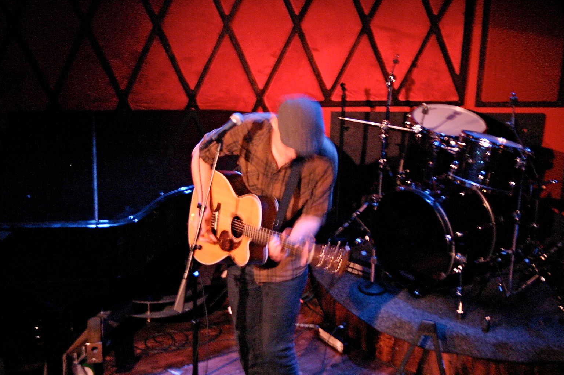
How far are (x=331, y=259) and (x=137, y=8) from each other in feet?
12.3

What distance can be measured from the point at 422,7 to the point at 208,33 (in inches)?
91.2

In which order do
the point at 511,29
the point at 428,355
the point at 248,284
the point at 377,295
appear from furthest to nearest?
the point at 511,29, the point at 377,295, the point at 428,355, the point at 248,284

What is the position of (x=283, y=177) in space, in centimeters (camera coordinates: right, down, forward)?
(1, -5, 214)

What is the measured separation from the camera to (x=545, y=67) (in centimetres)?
437

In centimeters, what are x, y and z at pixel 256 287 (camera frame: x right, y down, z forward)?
(-13, 53, 219)

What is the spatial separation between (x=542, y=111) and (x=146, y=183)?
4128 mm

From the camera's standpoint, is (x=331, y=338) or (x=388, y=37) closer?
(x=331, y=338)

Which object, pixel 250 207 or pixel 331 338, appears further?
pixel 331 338

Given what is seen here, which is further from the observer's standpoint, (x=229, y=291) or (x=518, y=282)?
(x=518, y=282)

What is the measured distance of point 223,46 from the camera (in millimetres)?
4608

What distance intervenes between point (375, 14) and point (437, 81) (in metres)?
1.00

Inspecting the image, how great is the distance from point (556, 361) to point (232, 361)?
7.40 feet

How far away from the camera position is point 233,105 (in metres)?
4.76

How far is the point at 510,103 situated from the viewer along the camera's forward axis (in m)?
4.36

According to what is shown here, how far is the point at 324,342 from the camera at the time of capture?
3.41 m

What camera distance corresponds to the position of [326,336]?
338 centimetres

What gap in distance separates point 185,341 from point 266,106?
2650mm

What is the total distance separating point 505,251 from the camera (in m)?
3.50

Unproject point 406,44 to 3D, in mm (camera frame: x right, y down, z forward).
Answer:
(1354, -1562, 4582)

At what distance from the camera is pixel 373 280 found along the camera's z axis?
12.8ft

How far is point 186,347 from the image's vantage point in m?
3.34

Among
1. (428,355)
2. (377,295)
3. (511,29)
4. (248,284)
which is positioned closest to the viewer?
(248,284)
